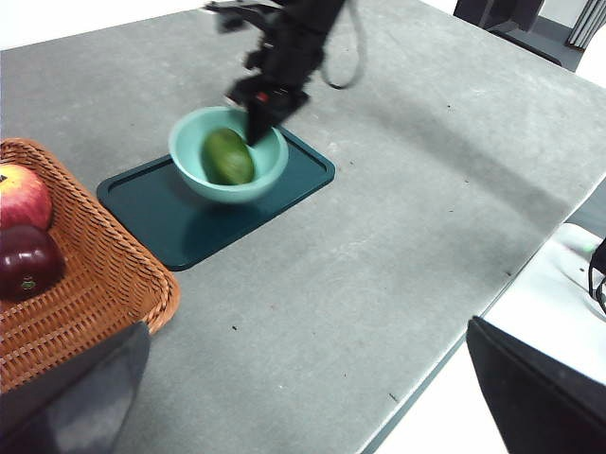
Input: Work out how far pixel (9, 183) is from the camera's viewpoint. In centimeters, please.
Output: Roughly 39.8 centimeters from the viewpoint.
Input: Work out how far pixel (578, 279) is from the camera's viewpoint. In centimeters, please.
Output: Roughly 51.4 centimeters from the viewpoint.
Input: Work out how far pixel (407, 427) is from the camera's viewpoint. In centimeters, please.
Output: Roughly 37.8 centimeters from the viewpoint.
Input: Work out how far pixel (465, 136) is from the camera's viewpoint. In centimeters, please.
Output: Roughly 69.3 centimeters from the viewpoint.
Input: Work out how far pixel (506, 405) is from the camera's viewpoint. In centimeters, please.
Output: Roughly 10.2 centimeters from the viewpoint.
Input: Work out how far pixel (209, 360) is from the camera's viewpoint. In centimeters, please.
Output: Roughly 39.0 centimeters from the viewpoint.
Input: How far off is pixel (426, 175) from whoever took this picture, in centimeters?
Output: It's 61.4 centimeters away.
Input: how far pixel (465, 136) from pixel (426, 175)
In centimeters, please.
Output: I get 13.6 centimeters.
